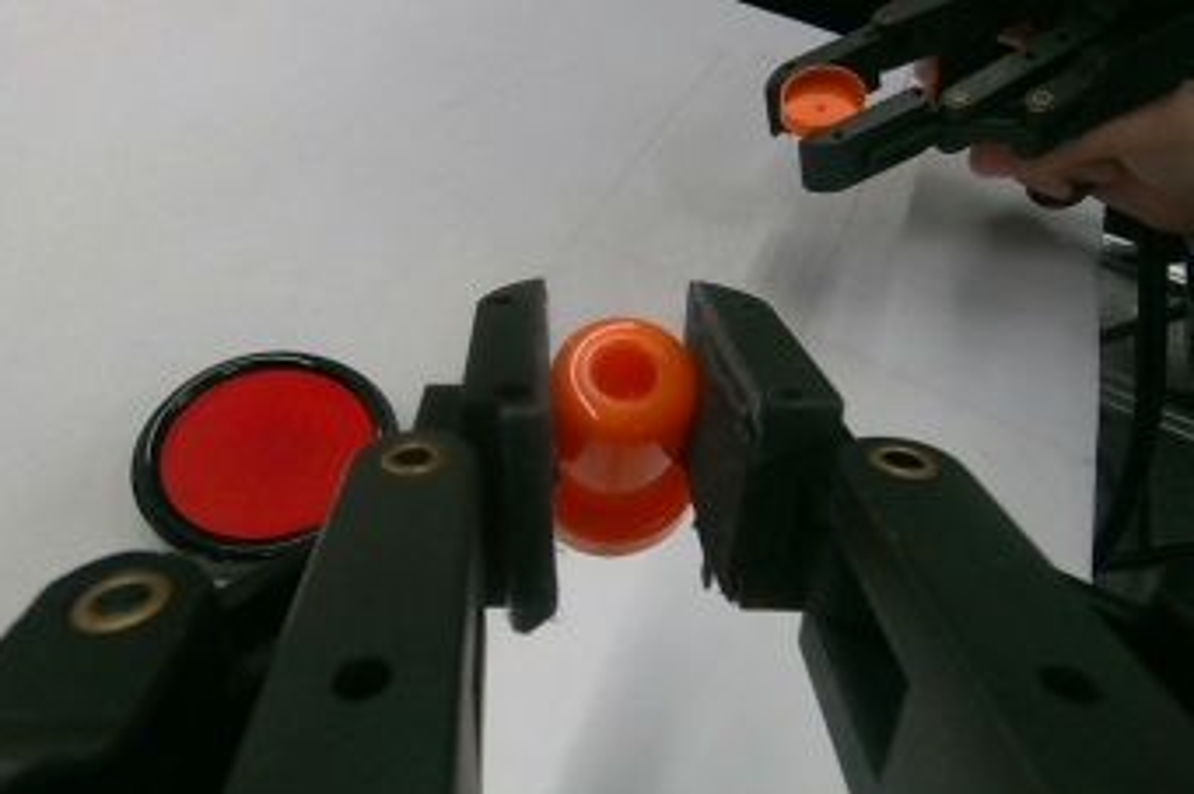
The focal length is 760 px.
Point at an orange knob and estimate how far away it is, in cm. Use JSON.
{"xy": [621, 365], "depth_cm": 9.9}
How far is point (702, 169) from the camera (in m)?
0.331
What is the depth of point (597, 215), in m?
0.302
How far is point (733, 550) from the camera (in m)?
0.083
